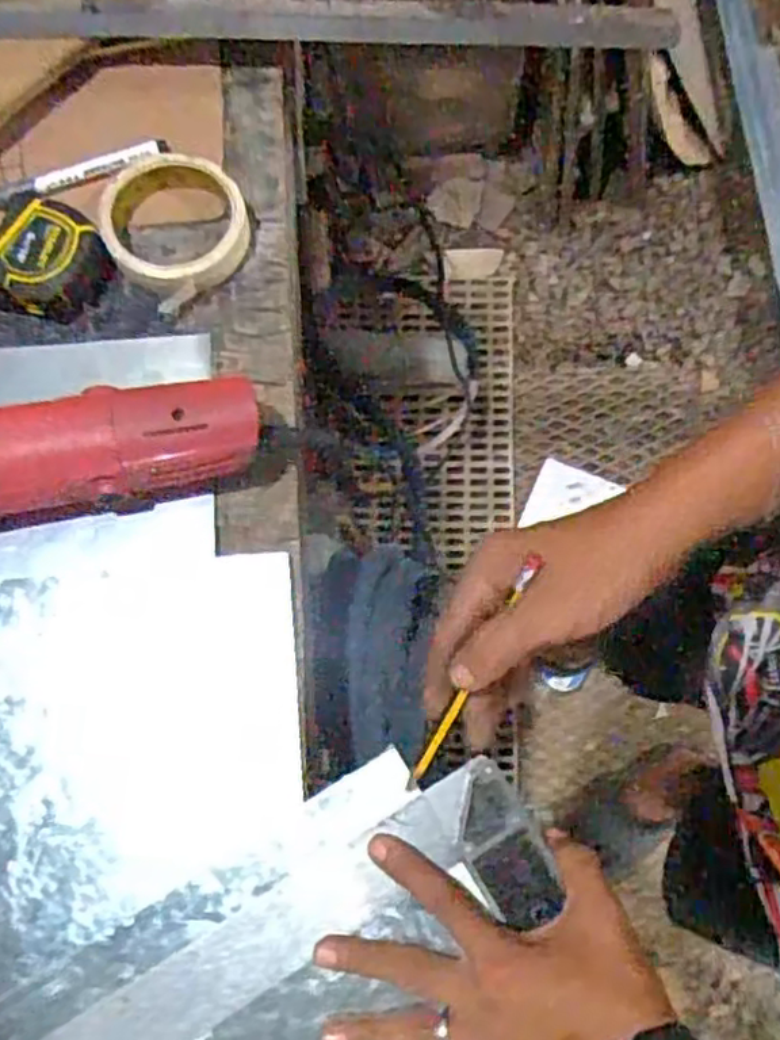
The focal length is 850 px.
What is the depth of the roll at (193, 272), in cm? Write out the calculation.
Edge pixels: (134, 162), (216, 287)
Real span ~ 10.3 cm
Apparent span = sqrt((216 - 134)**2 + (287 - 162)**2) = 149 px
Depth = focal length * real span / apparent span = 850 * 10.3 / 149 = 58.8 cm
